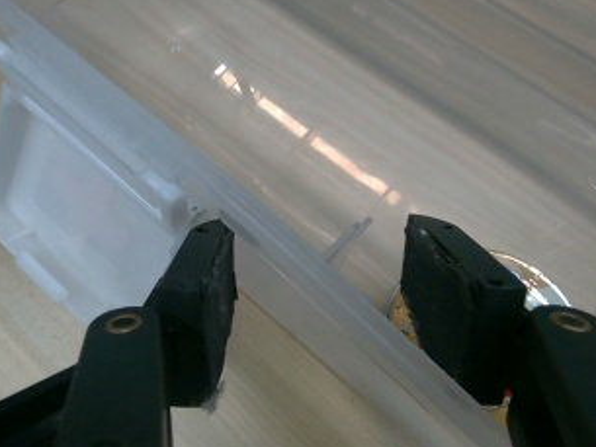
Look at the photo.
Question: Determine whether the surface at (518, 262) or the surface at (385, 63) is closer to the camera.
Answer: The surface at (518, 262)

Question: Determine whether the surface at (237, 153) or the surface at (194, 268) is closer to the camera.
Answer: The surface at (194, 268)

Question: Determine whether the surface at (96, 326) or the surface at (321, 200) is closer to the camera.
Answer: The surface at (96, 326)

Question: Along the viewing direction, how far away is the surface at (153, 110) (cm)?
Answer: 20.7 cm

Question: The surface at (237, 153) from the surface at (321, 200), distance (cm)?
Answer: 4.6 cm

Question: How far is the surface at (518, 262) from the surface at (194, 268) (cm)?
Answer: 15.9 cm

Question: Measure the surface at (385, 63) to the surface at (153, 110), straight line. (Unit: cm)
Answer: 12.2 cm

